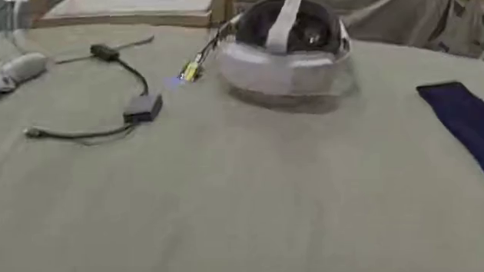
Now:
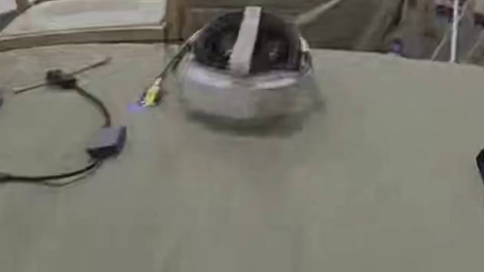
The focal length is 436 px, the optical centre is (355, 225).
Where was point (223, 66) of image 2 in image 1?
[261, 43]
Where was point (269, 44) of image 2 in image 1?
[310, 30]
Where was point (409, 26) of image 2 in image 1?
[456, 34]
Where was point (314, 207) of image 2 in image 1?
[340, 181]
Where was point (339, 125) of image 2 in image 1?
[374, 110]
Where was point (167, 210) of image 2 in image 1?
[194, 174]
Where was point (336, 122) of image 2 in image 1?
[371, 107]
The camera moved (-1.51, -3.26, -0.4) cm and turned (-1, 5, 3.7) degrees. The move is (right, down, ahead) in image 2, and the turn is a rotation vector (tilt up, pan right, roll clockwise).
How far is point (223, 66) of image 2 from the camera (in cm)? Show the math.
Match in image 1: (261, 43)
Lens distortion: too large to triangulate
Depth by eye ≈ 53.4 cm
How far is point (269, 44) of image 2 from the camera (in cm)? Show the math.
Match in image 1: (310, 30)
Lens distortion: too large to triangulate
Depth by eye ≈ 62.6 cm
